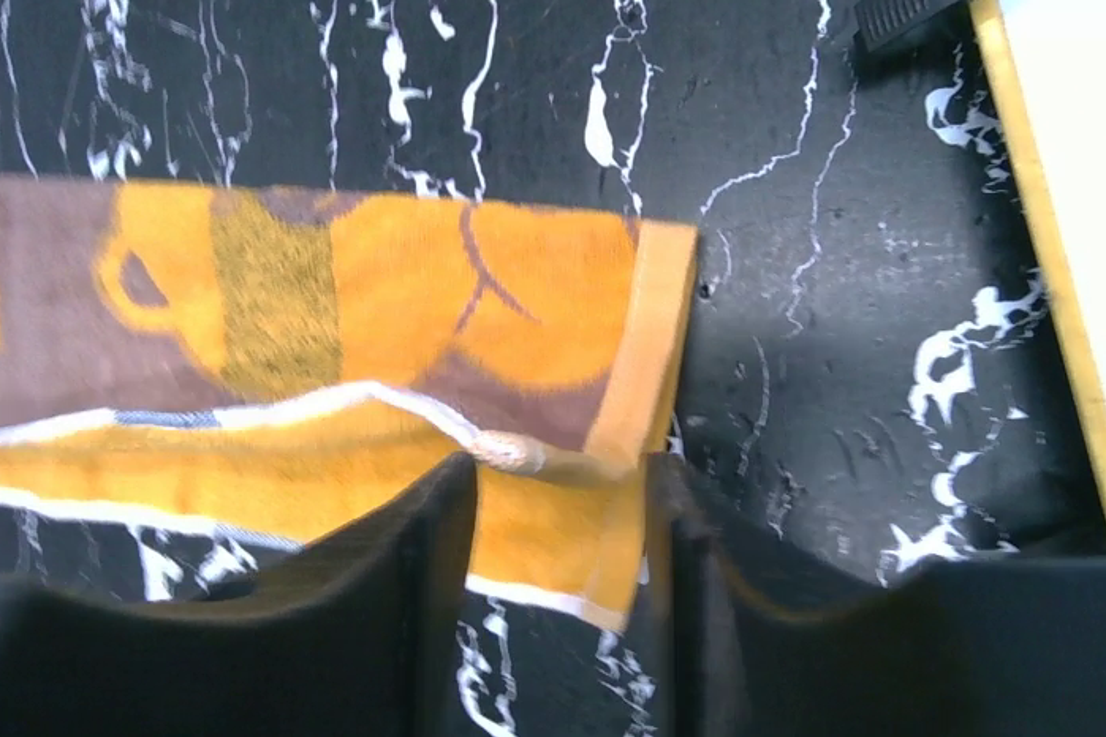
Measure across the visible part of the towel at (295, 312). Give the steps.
Actual size: about 12.6 cm
Opposite edges: (256, 532), (317, 191)
Apparent size = sqrt((317 - 256)^2 + (532 - 191)^2) = 346 px
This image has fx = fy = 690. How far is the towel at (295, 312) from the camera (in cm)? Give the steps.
Depth = focal length * actual size / apparent size = 690 * 12.6 / 346 = 25.1 cm
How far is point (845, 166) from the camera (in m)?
0.197
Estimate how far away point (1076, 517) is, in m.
0.190
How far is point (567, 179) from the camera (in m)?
0.216
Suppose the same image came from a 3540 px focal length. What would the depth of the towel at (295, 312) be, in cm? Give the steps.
Depth = focal length * actual size / apparent size = 3540 * 12.6 / 346 = 128.9 cm
